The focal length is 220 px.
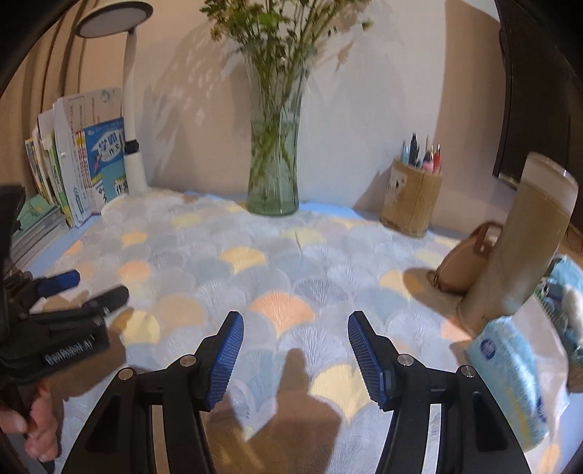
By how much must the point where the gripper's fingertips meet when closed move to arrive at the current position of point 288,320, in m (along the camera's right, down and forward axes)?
(-0.006, 0.019, 0.065)

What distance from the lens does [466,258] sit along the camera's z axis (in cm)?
20.2

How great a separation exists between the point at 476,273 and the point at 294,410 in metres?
0.237

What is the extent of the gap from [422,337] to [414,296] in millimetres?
55

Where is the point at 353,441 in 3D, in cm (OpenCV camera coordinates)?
(4.0, 12.3, 10.9)

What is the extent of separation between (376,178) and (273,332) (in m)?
0.338

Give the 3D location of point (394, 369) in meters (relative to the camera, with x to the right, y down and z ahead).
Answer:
(0.037, 0.041, 0.070)

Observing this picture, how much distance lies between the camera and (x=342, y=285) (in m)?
0.235

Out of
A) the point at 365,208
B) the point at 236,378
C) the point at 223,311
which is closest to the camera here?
the point at 236,378

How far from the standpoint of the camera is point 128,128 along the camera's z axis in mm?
314

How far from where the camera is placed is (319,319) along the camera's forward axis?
197mm

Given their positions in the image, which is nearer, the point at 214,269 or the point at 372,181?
the point at 214,269

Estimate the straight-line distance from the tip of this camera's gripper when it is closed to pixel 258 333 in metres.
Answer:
0.066

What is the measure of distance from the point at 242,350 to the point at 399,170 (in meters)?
0.327

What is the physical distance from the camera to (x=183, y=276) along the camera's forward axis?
0.227 meters

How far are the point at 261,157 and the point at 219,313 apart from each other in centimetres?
25.6

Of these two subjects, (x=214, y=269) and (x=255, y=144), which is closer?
(x=214, y=269)

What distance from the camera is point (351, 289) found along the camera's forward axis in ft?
0.754

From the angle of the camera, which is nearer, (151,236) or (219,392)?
(219,392)

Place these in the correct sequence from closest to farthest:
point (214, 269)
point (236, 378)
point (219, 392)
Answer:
1. point (219, 392)
2. point (236, 378)
3. point (214, 269)

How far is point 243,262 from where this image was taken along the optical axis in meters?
0.254

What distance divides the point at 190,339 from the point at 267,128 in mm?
305

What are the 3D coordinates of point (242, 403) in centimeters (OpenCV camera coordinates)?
(-3.5, 10.1, 13.0)

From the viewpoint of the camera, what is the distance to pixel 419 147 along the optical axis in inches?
12.87

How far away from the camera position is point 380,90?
28.5 centimetres

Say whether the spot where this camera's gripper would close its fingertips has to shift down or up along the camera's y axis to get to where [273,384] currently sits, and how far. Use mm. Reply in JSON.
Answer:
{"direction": "down", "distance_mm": 55}

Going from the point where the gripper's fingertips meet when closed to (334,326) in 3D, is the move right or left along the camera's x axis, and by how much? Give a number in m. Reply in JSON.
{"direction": "right", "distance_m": 0.035}
